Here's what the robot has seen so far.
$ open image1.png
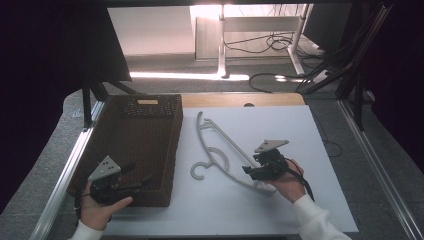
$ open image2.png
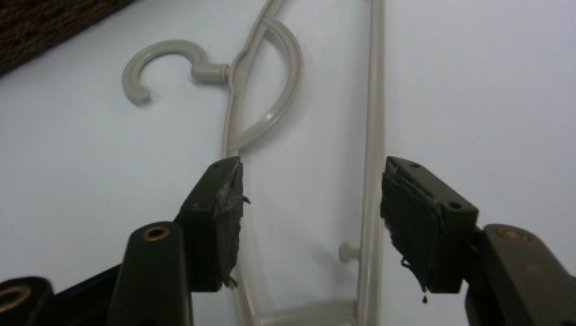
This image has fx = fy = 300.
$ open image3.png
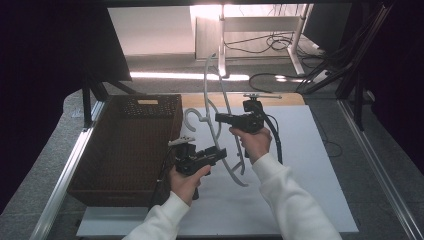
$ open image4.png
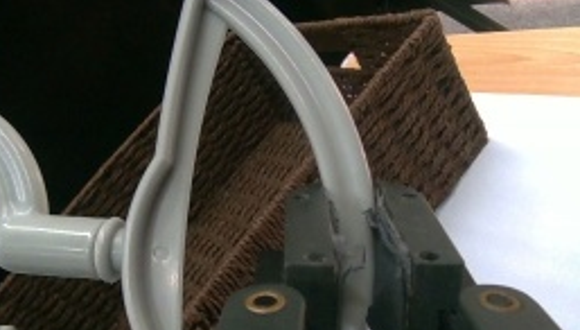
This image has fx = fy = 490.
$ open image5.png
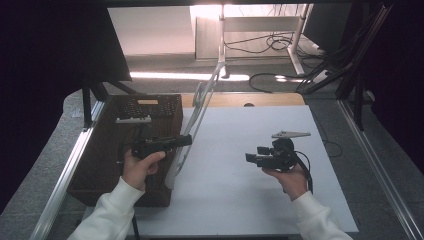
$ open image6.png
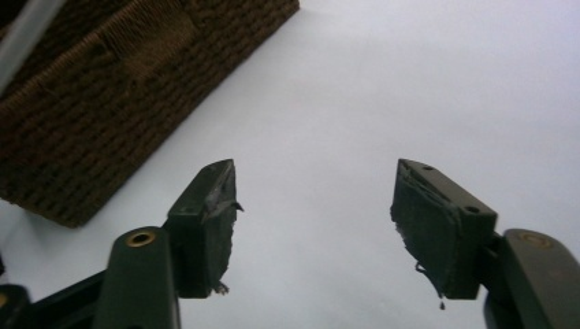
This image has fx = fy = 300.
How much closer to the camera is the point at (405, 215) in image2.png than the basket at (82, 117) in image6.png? 17.1 cm
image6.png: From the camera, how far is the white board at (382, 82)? approximately 27.0 cm
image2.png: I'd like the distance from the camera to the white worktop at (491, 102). approximately 20.7 cm
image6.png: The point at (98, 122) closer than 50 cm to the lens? yes
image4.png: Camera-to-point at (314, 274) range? approximately 7.6 cm
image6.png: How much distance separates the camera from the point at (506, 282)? approximately 6.2 cm
